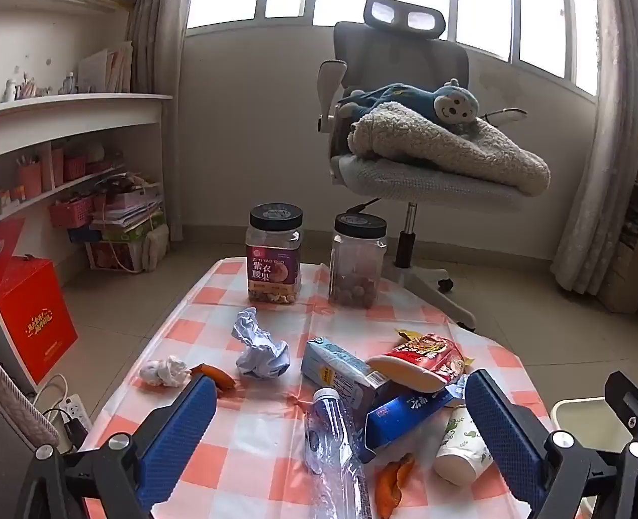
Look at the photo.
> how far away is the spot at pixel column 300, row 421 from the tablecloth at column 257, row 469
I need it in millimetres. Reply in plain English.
85 mm
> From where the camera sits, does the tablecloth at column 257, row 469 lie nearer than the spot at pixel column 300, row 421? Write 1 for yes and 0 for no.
1
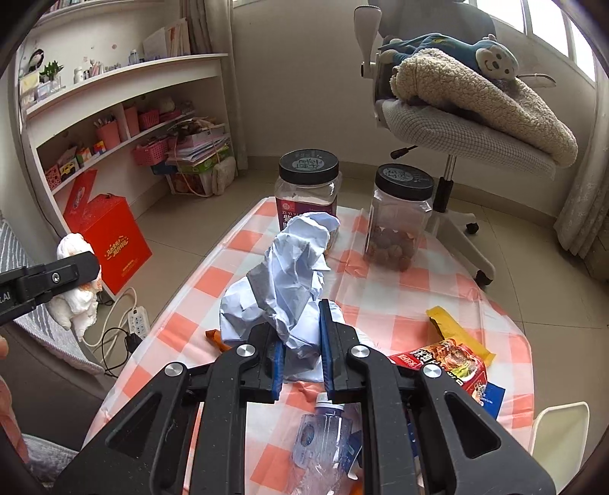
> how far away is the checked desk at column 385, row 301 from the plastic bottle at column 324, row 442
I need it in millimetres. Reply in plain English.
228 mm
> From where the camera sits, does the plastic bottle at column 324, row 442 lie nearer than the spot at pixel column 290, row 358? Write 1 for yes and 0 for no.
0
